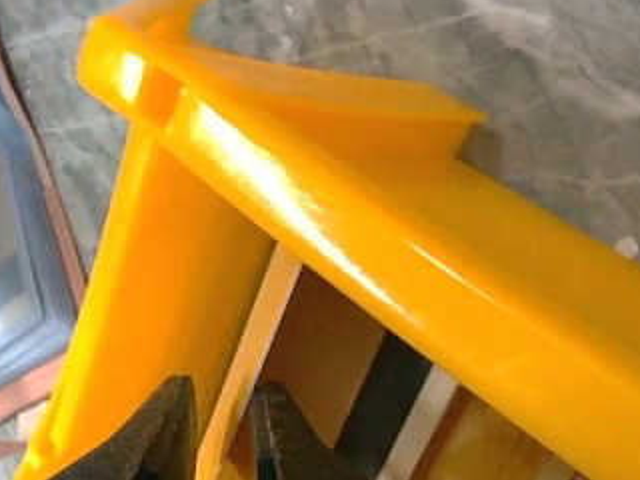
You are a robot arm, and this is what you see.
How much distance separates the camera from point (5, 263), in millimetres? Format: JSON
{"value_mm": 236}
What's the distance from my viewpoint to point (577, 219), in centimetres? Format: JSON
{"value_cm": 14.6}
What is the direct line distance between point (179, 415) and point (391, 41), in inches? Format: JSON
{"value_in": 3.5}
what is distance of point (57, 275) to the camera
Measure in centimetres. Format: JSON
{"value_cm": 23.1}
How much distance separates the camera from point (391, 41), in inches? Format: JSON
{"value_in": 6.5}
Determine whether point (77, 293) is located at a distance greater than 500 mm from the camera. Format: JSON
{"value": false}
